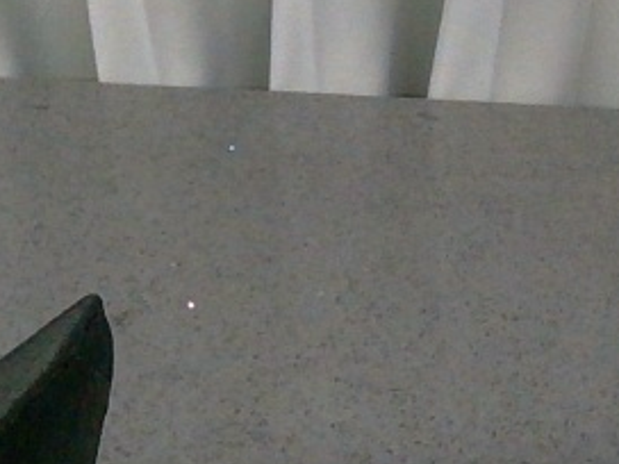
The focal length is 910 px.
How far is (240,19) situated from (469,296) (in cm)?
30.9

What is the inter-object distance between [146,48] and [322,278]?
10.16 inches

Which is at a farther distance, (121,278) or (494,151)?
(494,151)

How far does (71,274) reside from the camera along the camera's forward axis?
528 millimetres

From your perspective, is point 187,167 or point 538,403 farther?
point 187,167

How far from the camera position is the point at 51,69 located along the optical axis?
2.428 feet

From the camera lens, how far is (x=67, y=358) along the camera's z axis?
0.299 ft

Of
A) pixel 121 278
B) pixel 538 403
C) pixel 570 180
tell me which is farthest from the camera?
pixel 570 180

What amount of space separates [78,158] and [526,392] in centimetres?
34.3

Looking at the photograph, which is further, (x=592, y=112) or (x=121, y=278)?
(x=592, y=112)

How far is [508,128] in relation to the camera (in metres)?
0.644

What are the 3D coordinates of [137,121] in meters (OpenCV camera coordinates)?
(-0.123, -0.081, 0.665)

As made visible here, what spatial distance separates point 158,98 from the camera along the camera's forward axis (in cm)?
69.0

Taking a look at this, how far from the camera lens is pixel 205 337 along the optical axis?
1.583 feet

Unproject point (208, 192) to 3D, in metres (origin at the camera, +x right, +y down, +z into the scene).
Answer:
(-0.064, -0.026, 0.589)

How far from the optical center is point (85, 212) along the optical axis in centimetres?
57.4

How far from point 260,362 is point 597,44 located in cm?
35.6

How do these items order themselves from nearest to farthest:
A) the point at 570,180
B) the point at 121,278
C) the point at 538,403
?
1. the point at 538,403
2. the point at 121,278
3. the point at 570,180

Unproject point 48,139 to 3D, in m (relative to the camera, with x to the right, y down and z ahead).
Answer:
(-0.180, -0.065, 0.647)

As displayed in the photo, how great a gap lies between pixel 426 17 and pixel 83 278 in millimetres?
309

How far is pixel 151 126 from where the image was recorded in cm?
65.9

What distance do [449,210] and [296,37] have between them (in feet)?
0.599

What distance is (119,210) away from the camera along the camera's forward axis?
57.6 centimetres
